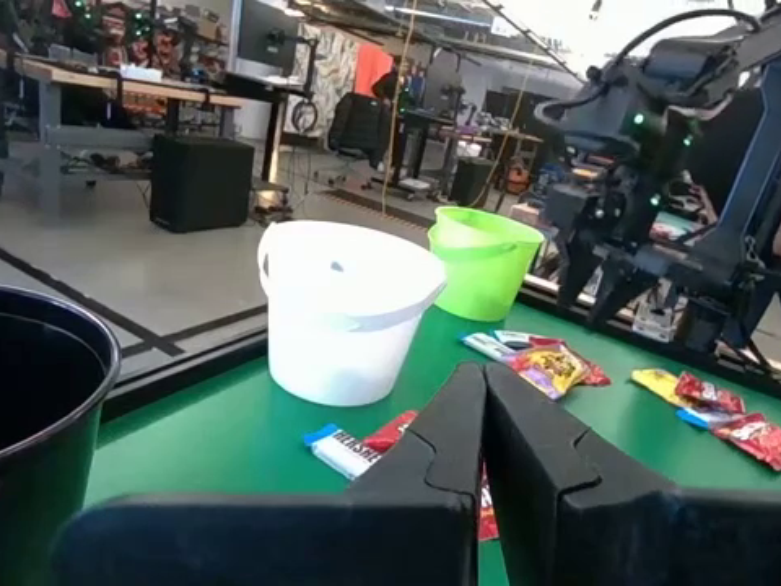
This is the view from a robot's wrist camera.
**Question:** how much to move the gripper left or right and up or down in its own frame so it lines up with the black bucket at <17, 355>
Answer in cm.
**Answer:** The gripper should go 20.9 centimeters left and 5.4 centimeters down.

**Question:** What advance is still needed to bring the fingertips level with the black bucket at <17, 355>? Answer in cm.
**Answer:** 12.4 centimeters forward.

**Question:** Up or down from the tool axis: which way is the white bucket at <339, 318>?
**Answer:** In the gripper's own frame, pointing straight at the white bucket at <339, 318> requires the gripper to move down.

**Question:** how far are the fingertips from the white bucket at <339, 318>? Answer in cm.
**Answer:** 27.9 centimeters, roughly.

